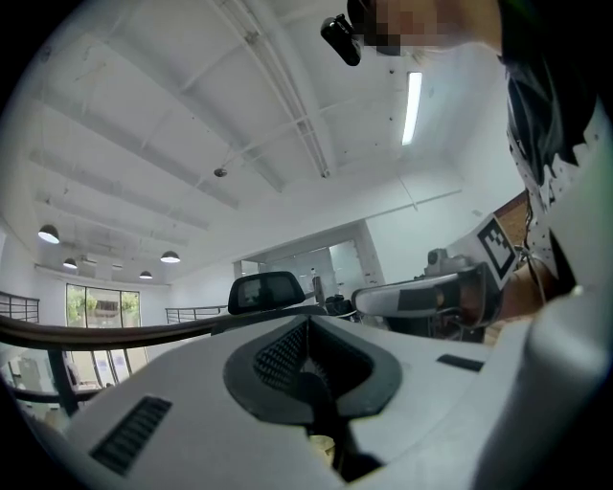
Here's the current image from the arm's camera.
Q: Tell me the distance from the viewpoint to the spot at pixel (239, 239). Measure in m.
A: 3.74
Q: What's the camera depth reading for the spot at pixel (228, 199)? Measure in m.
A: 3.59
Q: Relative to the spot at pixel (411, 268), how far back does the spot at pixel (325, 283) sit? Measure in m.
A: 2.53
Q: How far into the scene is the spot at pixel (216, 122), counting from the camera? Measure in m.
A: 1.67
